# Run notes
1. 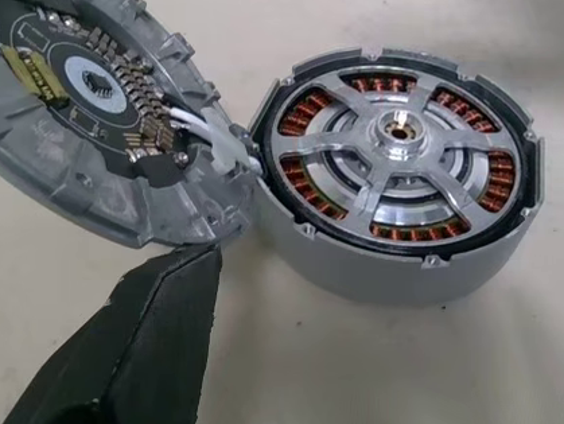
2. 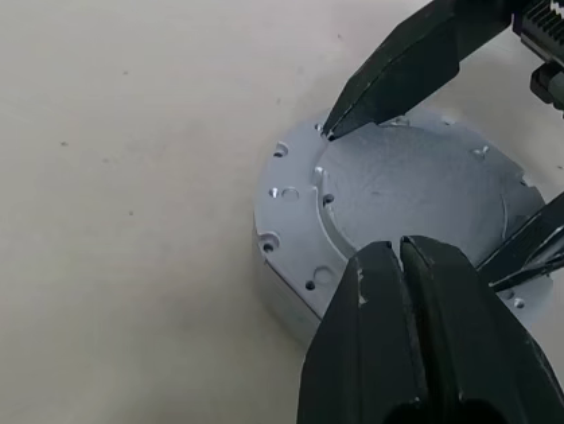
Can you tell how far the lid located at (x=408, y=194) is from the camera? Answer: The camera is 15.2 cm from the lid located at (x=408, y=194).
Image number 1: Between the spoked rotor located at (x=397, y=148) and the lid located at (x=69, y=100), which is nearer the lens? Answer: It looks like the lid is nearer.
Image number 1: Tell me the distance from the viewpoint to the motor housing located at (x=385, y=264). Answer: About 13.3 cm from the camera.
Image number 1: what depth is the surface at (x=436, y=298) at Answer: The depth is 14.7 cm.
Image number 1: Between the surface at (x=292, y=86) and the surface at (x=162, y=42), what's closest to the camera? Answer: The surface at (x=162, y=42) is closest.
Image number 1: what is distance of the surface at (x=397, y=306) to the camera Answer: About 15.1 cm from the camera.
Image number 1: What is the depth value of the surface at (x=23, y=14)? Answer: I'd say 10.7 cm.
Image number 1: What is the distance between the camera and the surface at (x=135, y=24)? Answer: Maybe 13.3 cm.
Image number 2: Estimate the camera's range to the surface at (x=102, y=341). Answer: It's 15.6 cm away.
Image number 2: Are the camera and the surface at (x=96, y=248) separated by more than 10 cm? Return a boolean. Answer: true
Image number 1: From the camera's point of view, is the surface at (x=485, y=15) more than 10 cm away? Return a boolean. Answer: true
